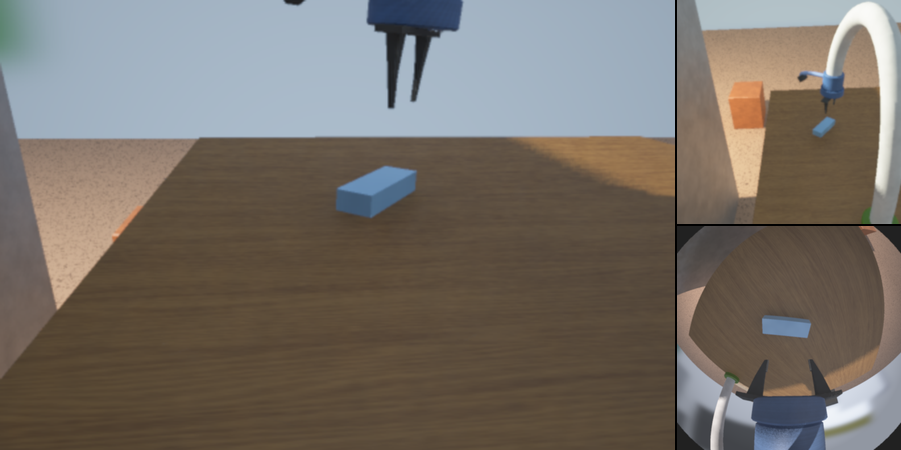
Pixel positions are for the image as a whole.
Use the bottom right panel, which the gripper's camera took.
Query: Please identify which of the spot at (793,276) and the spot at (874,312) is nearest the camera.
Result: The spot at (793,276).
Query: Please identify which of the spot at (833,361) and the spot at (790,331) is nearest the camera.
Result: The spot at (790,331).
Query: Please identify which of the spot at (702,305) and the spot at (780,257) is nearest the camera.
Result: The spot at (780,257).
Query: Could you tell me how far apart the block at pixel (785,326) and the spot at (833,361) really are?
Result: 22.8 cm.
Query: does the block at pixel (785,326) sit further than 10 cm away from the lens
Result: Yes.
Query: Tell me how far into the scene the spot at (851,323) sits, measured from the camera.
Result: 19.7 cm.
